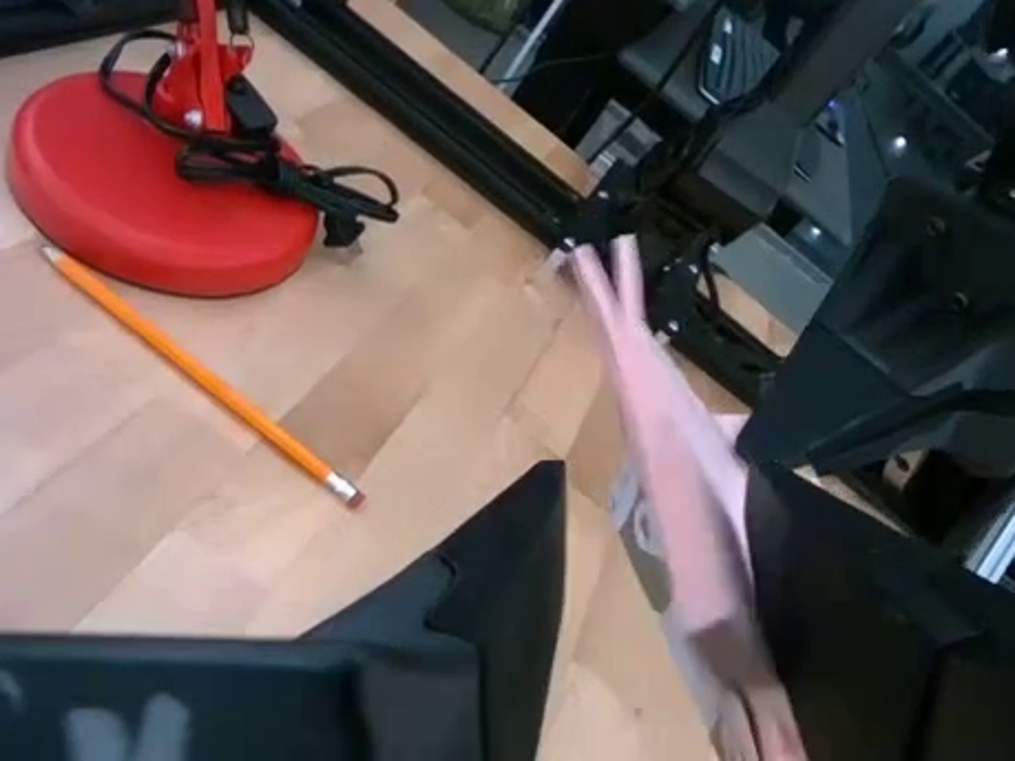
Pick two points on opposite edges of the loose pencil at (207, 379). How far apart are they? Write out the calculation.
Actual span ≈ 18.7 cm
Endpoints: (46, 248), (358, 502)
Apparent span = √((358 - 46)² + (502 - 248)²) = 402 px
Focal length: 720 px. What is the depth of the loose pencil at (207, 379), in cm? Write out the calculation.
Depth = focal length · actual span / apparent span = 720 · 18.7 / 402 = 33.5 cm
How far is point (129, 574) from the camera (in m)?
0.273
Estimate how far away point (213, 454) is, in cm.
32.1
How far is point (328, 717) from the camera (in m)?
0.036
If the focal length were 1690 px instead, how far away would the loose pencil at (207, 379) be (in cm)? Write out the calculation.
Depth = focal length · actual span / apparent span = 1690 · 18.7 / 402 = 78.6 cm
